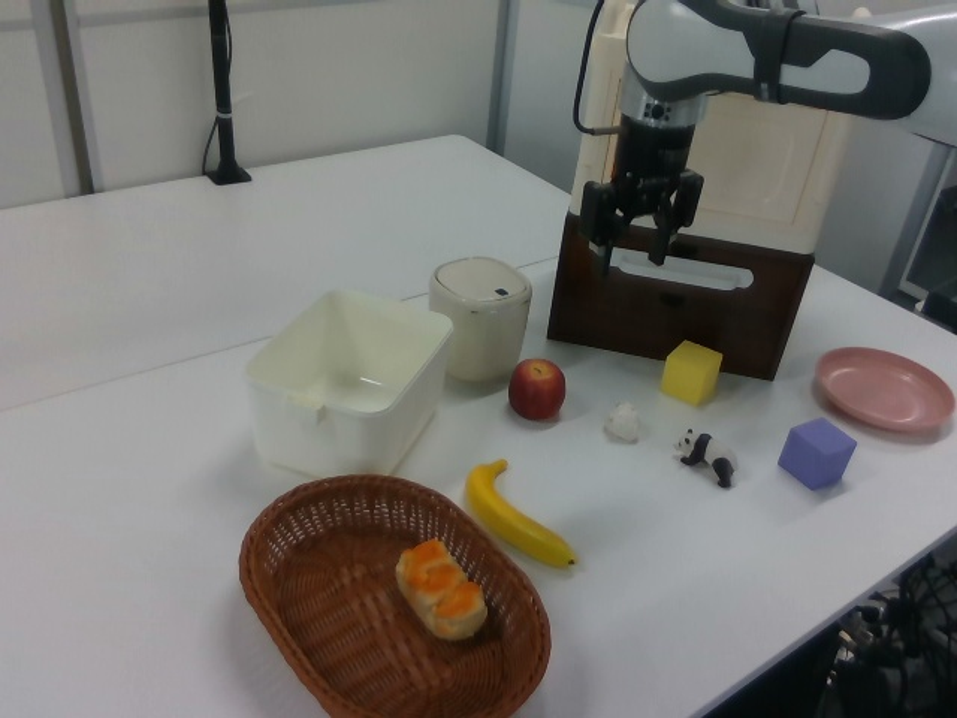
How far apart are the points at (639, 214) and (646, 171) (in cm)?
6.1
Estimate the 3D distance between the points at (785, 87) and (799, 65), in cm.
1.9
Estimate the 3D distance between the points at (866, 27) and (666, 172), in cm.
29.6
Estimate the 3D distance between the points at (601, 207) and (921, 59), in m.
0.366
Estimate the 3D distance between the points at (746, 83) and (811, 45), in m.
0.057
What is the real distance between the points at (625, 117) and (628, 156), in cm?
4.5
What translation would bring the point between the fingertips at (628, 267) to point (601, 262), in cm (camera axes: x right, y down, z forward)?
-3.4, -0.2, -3.2
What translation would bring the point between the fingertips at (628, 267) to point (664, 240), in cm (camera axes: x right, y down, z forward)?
3.9, -2.9, -0.5
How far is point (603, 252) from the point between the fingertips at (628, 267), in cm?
5.3
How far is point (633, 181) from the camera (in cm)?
93.7
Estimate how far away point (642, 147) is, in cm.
90.6
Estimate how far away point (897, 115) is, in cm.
63.7
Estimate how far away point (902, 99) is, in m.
0.625
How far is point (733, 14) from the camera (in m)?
0.697
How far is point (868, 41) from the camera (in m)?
0.627
